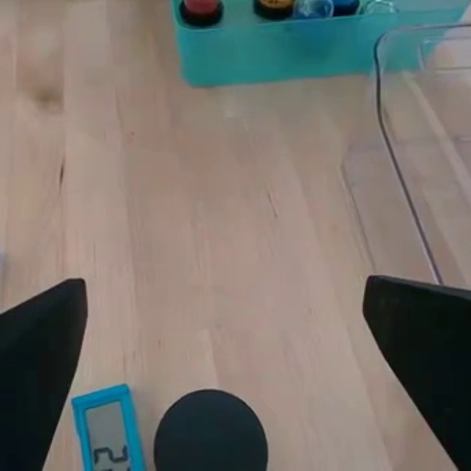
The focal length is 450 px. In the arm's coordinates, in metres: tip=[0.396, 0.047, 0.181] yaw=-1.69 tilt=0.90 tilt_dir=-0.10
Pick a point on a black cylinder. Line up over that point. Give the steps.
Black cylinder: at (211, 431)
Going straight down, the gripper lands at: (216, 413)
Gap right in the picture ≈ -0.005 m
Gap up in the picture ≈ -0.021 m
Picture right, in the arm's axes = (cos(yaw), sin(yaw)) = (cos(-1.69), sin(-1.69)) = (-0.119, -0.993)
Picture up, in the arm's axes = (-sin(yaw), cos(yaw)) = (0.993, -0.119)
Move = gap right · picture right + gap up · picture up = -0.005 · (-0.119, -0.993) + (-0.021) · (0.993, -0.119) = (-0.020, 0.007) m
Goal = tip + move = (0.396, 0.047) + (-0.020, 0.007) = (0.376, 0.054) m
Length of the move = √((-0.020)² + 0.007²) = 0.021 m
Lined up before moving (within 0.02 m)? 0.021 ≥ 0.02, so no
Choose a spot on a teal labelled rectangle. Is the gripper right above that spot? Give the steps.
Teal labelled rectangle: at (106, 441)
Going straight down, the gripper lands at: (216, 413)
Gap right in the picture ≈ -0.064 m
Gap up in the picture ≈ -0.017 m
Picture right, in the arm's axes = (cos(yaw), sin(yaw)) = (cos(-1.69), sin(-1.69)) = (-0.119, -0.993)
Picture up, in the arm's axes = (-sin(yaw), cos(yaw)) = (0.993, -0.119)
Move = gap right · picture right + gap up · picture up = -0.064 · (-0.119, -0.993) + (-0.017) · (0.993, -0.119) = (-0.009, 0.066) m
Goal = tip + move = (0.396, 0.047) + (-0.009, 0.066) = (0.387, 0.113) m
Length of the move = √((-0.009)² + 0.066²) = 0.067 m
Lined up (within 0.02 m)? 0.067 ≥ 0.02, so no
